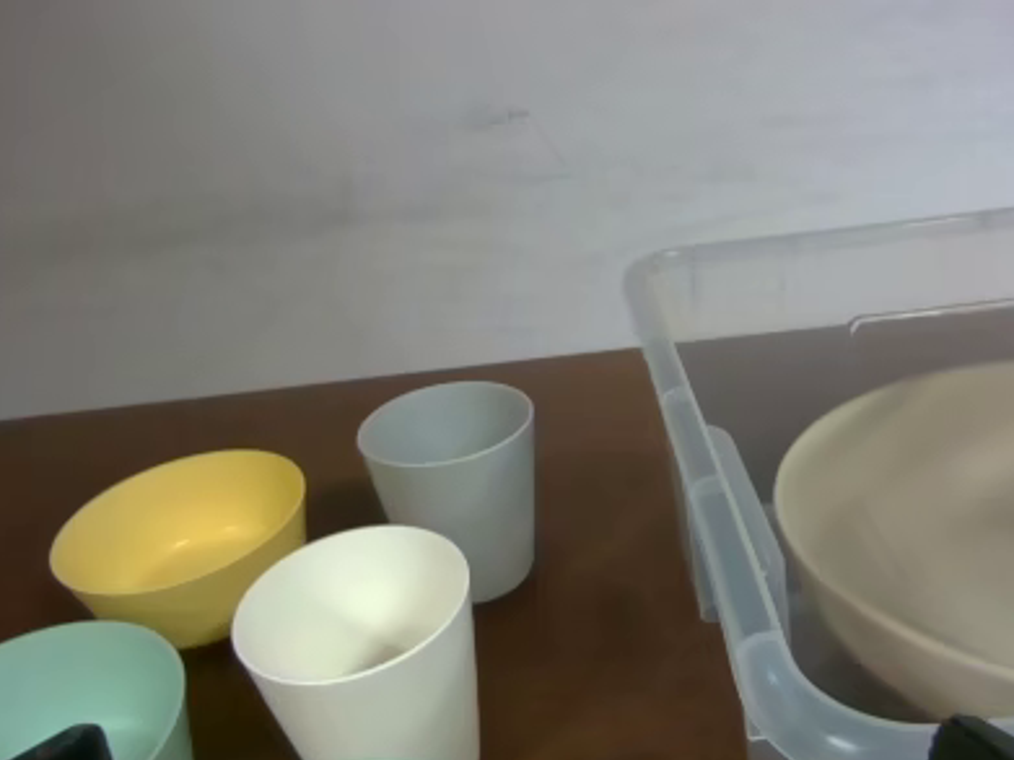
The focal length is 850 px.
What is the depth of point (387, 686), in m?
0.24
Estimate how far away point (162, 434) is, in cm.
59.4
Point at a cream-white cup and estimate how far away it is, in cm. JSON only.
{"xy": [353, 618], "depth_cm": 31.0}
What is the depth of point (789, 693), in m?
0.12
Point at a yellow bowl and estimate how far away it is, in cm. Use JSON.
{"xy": [162, 548], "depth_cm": 44.5}
